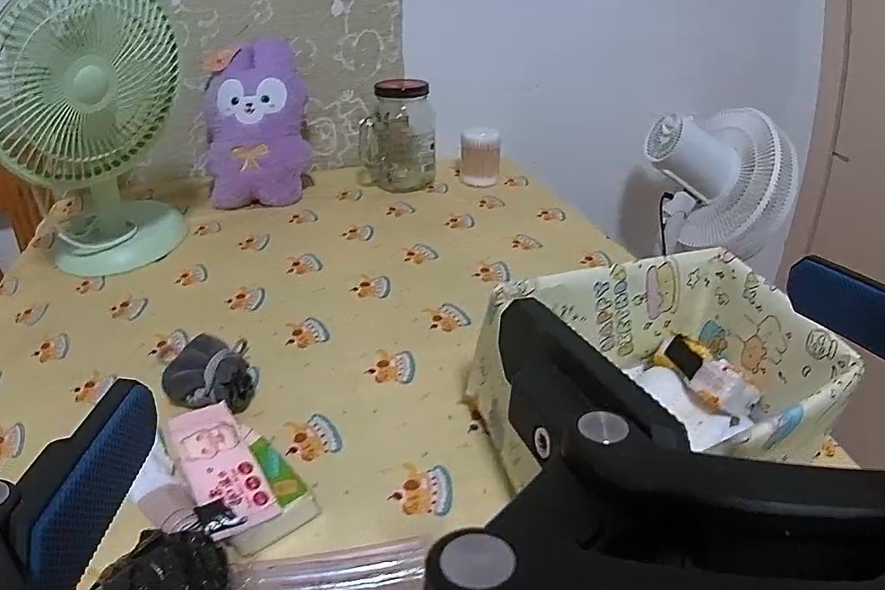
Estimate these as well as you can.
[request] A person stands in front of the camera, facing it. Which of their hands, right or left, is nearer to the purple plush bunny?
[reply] right
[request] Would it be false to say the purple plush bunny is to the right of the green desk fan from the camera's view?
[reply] no
